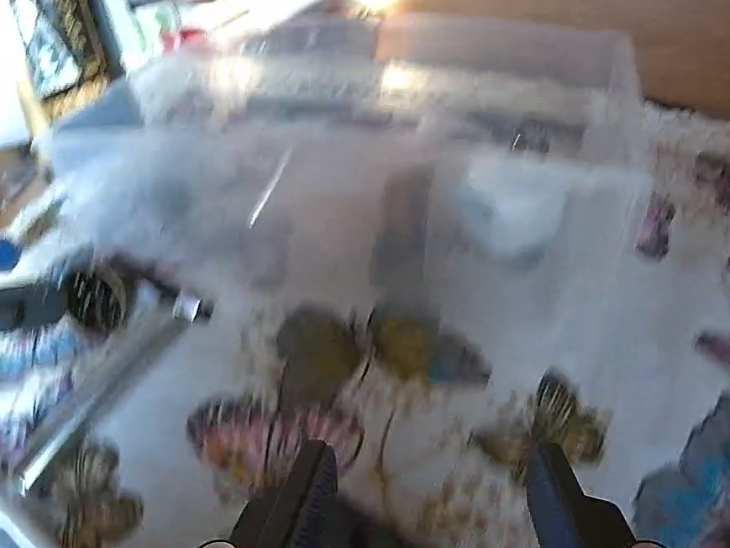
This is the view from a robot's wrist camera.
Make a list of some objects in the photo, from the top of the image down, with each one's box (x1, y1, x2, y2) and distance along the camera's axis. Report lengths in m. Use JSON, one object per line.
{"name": "clear plastic box", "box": [32, 118, 651, 391], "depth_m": 0.199}
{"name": "silver metal tube", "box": [10, 303, 192, 495], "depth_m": 0.188}

